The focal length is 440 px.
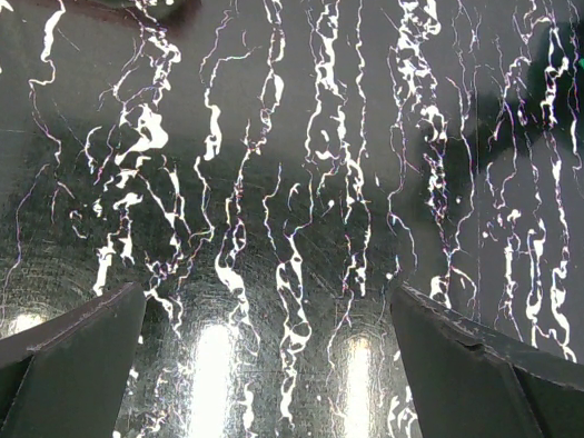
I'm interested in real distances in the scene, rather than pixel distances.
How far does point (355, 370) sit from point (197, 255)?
0.574ft

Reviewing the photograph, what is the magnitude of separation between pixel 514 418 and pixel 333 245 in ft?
1.07

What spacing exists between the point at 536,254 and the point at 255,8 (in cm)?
40.7

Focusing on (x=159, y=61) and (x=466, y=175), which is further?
(x=466, y=175)

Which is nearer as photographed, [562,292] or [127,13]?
[127,13]

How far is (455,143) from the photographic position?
0.49m

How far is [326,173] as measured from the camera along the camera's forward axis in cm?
41.9

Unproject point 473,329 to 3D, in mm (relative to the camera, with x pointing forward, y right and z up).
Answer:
(104, 43, -26)

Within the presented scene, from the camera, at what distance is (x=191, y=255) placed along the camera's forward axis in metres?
0.35

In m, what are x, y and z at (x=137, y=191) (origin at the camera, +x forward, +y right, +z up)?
(0.346, -0.125, 0.022)

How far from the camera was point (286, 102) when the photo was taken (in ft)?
1.38

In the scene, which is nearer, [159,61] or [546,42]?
[159,61]

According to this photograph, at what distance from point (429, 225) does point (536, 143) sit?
0.21m

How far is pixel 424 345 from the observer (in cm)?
12.1

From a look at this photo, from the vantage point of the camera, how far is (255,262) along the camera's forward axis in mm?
372

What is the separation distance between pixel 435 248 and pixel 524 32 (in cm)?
33.8

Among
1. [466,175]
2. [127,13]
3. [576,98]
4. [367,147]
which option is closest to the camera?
[127,13]

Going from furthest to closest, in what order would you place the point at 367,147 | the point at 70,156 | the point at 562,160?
1. the point at 562,160
2. the point at 367,147
3. the point at 70,156

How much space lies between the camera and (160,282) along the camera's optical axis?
337 mm

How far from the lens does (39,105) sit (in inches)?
13.07

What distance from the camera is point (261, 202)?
386 mm

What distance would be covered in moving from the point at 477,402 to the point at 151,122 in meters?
0.34

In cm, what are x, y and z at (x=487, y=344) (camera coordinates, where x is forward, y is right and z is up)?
(9.4, 4.2, -2.7)
